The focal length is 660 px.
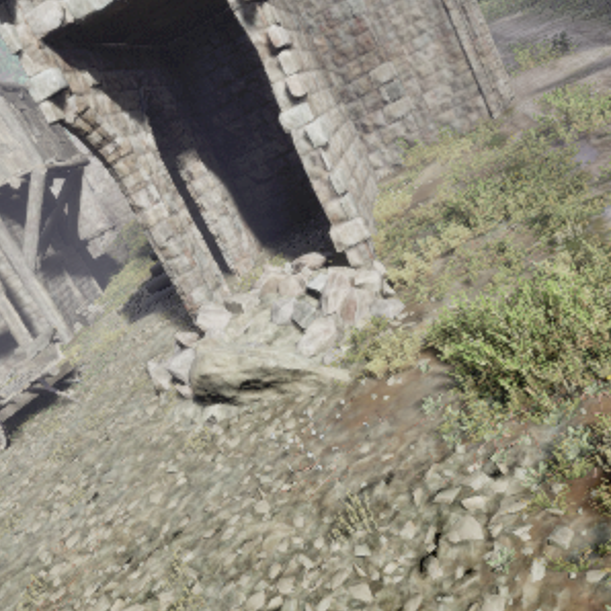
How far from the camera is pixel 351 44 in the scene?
1457 centimetres

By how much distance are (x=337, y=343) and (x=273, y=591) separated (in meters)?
3.75

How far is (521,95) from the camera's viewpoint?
50.0ft

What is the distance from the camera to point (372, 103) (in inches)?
589

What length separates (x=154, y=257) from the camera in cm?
1894

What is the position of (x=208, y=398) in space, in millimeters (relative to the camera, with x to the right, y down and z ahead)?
(-1357, 1249, 8979)

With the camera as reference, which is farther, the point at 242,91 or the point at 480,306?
the point at 242,91

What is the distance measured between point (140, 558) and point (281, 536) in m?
1.81

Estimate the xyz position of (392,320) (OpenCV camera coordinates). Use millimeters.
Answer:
(1140, 178, 8933)

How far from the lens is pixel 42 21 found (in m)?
9.75

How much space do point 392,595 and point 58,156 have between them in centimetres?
1993

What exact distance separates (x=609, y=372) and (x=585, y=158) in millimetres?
5455

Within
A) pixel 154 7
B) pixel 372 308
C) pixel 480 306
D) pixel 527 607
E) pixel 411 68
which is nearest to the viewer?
pixel 527 607

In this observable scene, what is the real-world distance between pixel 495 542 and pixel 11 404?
1129cm

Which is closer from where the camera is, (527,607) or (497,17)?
(527,607)

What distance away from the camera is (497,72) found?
48.9 ft

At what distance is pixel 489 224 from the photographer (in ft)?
33.5

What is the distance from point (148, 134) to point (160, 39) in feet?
11.1

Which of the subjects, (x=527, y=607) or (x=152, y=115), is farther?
(x=152, y=115)

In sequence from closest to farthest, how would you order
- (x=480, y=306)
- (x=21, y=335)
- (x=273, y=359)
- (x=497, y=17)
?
(x=480, y=306)
(x=273, y=359)
(x=21, y=335)
(x=497, y=17)

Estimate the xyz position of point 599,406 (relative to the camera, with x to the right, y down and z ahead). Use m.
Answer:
(2.45, 0.83, 5.76)

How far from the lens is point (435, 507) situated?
562cm

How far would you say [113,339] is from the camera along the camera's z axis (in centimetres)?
1602
